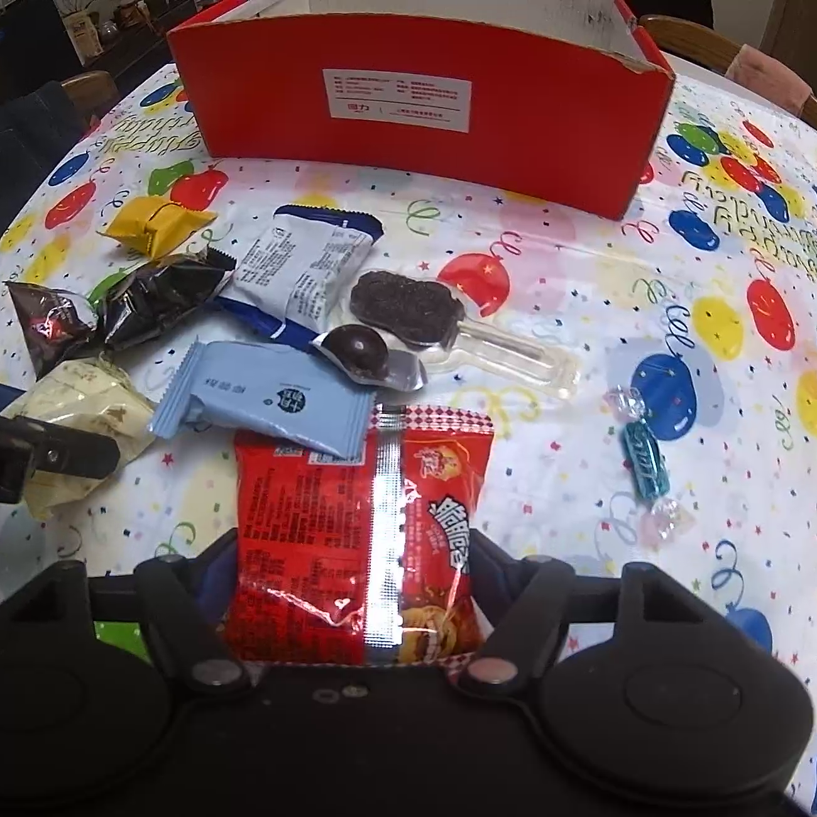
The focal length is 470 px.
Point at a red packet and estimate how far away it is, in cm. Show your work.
Position in the image: (350, 551)
Edges: (238, 527), (468, 539)
Span in the image = √((468 - 238)² + (539 - 527)²) = 230 px
Real span ≈ 6.8 cm
Depth = focal length × real span / span in the image = 470 × 6.8 / 230 = 13.9 cm
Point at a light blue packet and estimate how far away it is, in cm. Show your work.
Position in the image: (273, 389)
Edges: (169, 385), (372, 408)
Span in the image = √((372 - 169)² + (408 - 385)²) = 204 px
Real span ≈ 8.0 cm
Depth = focal length × real span / span in the image = 470 × 8.0 / 204 = 18.4 cm
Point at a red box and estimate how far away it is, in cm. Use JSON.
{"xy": [546, 100], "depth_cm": 17.7}
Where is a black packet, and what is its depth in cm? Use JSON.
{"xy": [162, 290], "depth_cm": 20.0}
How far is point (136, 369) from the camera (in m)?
0.217
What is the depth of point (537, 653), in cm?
6.0
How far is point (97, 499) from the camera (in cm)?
19.1
